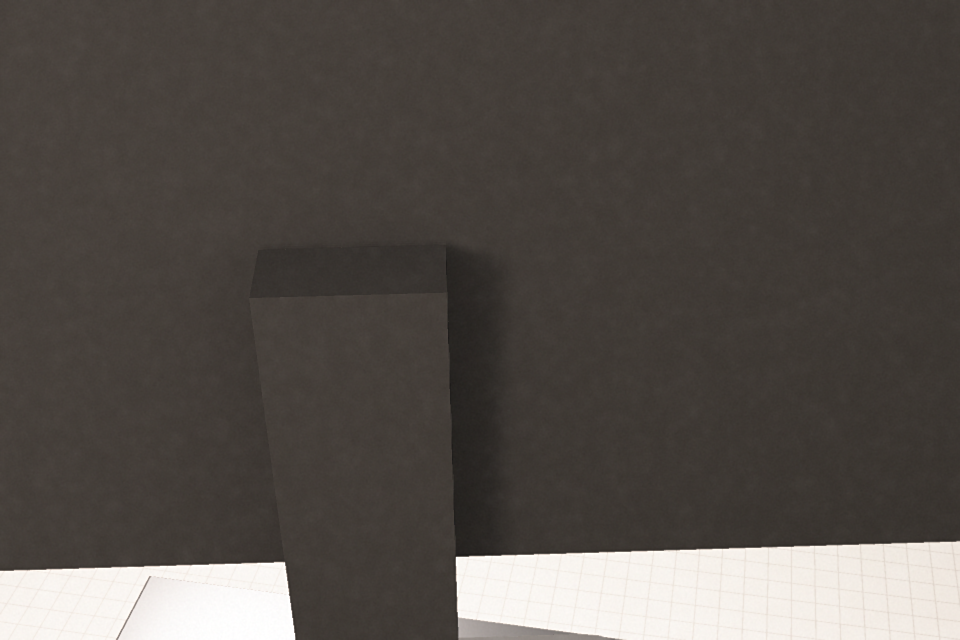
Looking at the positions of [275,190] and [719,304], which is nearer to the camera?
[275,190]

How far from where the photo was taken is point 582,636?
2.062 feet

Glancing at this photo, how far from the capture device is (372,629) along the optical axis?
45.8 centimetres

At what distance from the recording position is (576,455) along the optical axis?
1.480 feet

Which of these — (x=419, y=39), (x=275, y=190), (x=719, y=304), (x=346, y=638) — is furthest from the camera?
(x=346, y=638)

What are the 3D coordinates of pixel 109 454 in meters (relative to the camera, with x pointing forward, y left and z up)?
(0.445, 0.121, -0.044)

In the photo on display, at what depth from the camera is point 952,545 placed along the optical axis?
1.79 meters

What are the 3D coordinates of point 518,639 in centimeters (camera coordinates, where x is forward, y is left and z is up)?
(62.8, -1.8, -14.7)

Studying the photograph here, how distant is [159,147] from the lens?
38.1 centimetres

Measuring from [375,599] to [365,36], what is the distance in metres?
0.19

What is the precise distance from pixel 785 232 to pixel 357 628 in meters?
0.19

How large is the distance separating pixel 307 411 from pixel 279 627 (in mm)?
277

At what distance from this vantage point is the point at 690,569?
1.76 metres

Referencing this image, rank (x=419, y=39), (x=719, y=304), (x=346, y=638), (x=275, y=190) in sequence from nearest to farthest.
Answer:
(x=419, y=39) < (x=275, y=190) < (x=719, y=304) < (x=346, y=638)

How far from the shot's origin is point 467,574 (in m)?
1.75

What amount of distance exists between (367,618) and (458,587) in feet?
4.28

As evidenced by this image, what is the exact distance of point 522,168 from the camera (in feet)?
1.27

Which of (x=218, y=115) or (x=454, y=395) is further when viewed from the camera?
(x=454, y=395)

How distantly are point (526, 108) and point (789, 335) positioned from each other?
11.6 centimetres

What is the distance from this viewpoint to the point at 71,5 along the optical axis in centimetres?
35.6

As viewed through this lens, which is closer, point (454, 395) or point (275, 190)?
point (275, 190)

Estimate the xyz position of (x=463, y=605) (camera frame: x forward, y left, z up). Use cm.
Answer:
(171.2, 2.1, -35.9)

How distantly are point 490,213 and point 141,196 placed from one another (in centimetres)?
10.0
